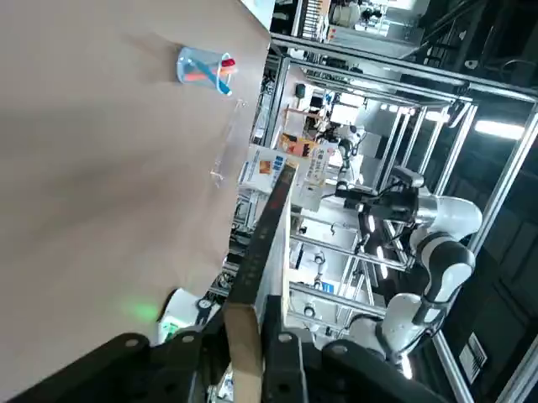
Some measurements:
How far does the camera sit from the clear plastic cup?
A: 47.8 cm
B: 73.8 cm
B: 73.8 cm
